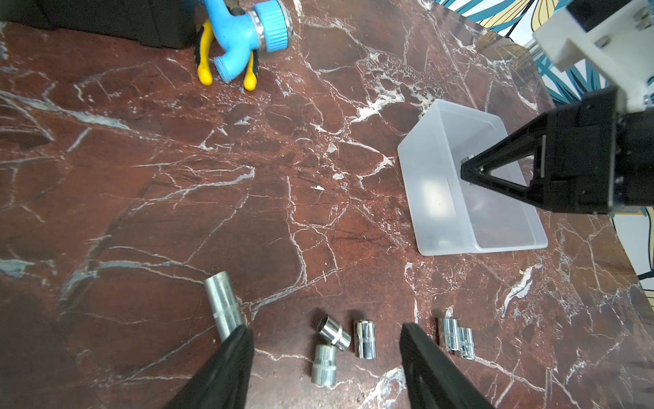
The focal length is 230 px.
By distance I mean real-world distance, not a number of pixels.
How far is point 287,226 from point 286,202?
0.022 metres

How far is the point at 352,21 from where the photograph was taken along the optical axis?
1.118ft

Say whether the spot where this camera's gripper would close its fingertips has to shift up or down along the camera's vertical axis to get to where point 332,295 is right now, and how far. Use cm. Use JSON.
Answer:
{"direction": "down", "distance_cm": 2.6}

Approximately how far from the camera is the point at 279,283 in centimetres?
18.8

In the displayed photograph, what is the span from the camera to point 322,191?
231 mm

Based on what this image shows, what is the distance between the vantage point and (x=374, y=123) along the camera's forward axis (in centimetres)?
29.0

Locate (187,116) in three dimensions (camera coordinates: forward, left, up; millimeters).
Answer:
(202, 122, 72)

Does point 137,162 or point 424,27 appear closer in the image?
point 137,162

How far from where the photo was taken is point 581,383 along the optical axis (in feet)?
0.946

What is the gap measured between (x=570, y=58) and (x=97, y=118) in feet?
1.157

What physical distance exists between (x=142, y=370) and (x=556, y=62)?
1.133 feet

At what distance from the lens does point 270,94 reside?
0.243 metres

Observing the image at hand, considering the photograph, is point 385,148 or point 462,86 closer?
point 385,148

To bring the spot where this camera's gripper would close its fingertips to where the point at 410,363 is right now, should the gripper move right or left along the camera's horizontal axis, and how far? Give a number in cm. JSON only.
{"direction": "right", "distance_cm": 3.1}

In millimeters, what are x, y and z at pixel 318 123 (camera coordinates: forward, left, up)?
(255, 9, 84)

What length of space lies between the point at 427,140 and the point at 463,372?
0.729ft

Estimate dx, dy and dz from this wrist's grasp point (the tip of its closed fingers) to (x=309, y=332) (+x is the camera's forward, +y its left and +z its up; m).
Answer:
(0.090, 0.014, -0.047)

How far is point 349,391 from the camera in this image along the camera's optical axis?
0.601 ft

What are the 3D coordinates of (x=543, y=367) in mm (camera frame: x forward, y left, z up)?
(272, -259, -183)

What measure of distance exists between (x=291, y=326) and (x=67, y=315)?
0.138m

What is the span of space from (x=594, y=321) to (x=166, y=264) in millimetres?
557

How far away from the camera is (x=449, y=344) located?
216 mm

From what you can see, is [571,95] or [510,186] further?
[571,95]

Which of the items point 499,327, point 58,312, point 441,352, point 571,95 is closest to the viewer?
point 441,352

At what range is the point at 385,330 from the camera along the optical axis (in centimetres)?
21.1

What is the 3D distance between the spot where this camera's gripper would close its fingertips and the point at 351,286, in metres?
0.120

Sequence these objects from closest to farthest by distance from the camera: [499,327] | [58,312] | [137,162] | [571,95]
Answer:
[58,312]
[137,162]
[499,327]
[571,95]
